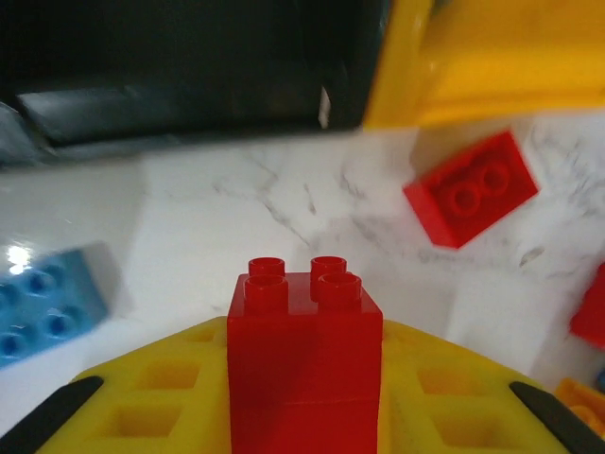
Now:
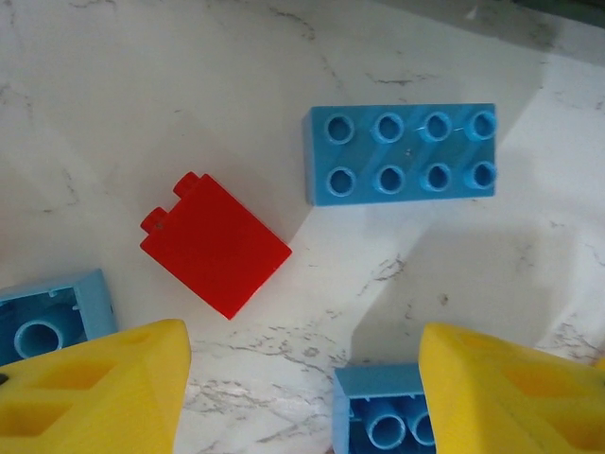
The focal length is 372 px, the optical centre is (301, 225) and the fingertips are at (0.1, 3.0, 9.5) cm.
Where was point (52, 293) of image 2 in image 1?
out of view
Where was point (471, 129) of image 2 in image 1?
[26, 291]
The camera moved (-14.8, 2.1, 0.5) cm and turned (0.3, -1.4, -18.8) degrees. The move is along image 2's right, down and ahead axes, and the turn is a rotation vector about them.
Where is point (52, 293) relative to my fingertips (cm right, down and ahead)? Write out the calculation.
In image 1: out of view, so can't triangulate
Depth ≈ 10.7 cm
Right of the camera = (x − centre x) × depth / focal length = (52 − 301) × 10.7 / 372 = -7.2 cm
Down from the camera = (y − centre y) × depth / focal length = (293 − 225) × 10.7 / 372 = 2.0 cm
From the fingertips = (right, down, depth) − fingertips = (-7.2, 2.0, 10.7) − (0.1, 3.0, 9.5) = (-7.3, -1.0, 1.2) cm
Would the fingertips close on that exact spot? no
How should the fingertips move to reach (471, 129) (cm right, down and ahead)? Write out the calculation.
In image 1: (26, 291)
Lens distortion: small
Corrected for the turn = (26, 291) rotated by (-0.3, 1.4, 18.8) degrees = (33, 203)
Parallax in x = 33 − 471 = -438 px
Pixels from centre = 33 − 301 = -268 px
Depth = (focal length × move right − pixels from centre × move ahead) / parallax = (372 × (-14.8) − (-268) × 0.5) / (-438) = (-5505.6 − (-134)) / (-438) = -5371.6 / (-438) = 12.3 cm
Right of the camera = (x − centre x) × depth / focal length = (471 − 301) × 12.3 / 372 = 5.6 cm
Down from the camera = (y − centre y) × depth / focal length = (129 − 225) × 12.3 / 372 = -3.2 cm
From the fingertips = (right, down, depth) − fingertips = (5.6, -3.2, 12.3) − (0.1, 3.0, 9.5) = (5.5, -6.2, 2.8) cm
Would the fingertips close on that exact spot? no
